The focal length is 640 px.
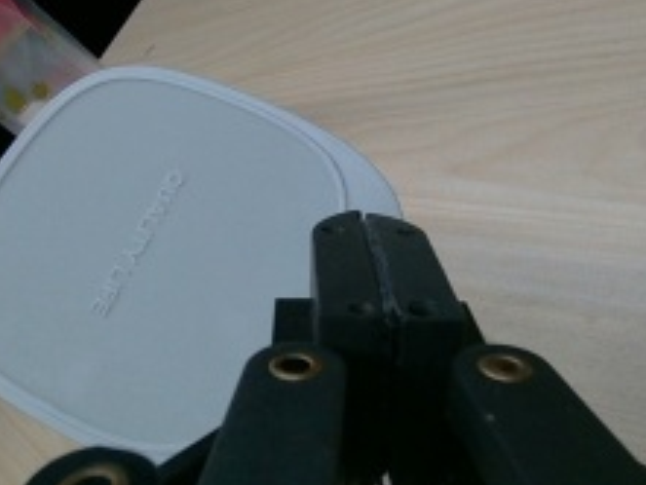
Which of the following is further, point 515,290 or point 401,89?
point 401,89

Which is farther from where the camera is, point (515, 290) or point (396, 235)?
point (515, 290)

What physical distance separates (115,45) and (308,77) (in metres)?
0.360

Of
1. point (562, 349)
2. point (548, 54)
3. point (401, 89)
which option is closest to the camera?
point (562, 349)

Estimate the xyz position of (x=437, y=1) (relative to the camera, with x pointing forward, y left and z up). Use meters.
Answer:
(0.354, -0.064, 0.136)

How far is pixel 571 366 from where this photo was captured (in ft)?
0.666

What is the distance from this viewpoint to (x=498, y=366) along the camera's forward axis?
0.243 feet

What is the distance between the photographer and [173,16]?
1.960ft

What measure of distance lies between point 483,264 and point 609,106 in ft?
0.261

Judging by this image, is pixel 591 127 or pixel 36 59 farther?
pixel 36 59

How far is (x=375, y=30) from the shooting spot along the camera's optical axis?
0.376 metres

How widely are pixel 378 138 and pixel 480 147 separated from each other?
61 millimetres

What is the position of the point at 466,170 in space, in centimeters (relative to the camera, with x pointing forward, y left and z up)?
(27.3, -6.1, 3.1)

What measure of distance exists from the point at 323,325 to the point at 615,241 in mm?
169

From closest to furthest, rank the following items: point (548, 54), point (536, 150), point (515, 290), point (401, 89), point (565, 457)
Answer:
point (565, 457)
point (515, 290)
point (536, 150)
point (548, 54)
point (401, 89)

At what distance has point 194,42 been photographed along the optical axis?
0.532 meters

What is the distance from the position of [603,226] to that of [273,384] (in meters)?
0.186

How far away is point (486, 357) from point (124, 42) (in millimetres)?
659

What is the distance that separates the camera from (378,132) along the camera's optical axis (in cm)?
32.2

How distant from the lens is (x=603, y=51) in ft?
0.864

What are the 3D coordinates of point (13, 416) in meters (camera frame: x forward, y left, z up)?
(0.388, 0.191, -0.107)

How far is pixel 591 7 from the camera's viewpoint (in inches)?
11.07

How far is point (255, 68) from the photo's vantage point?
43.8cm
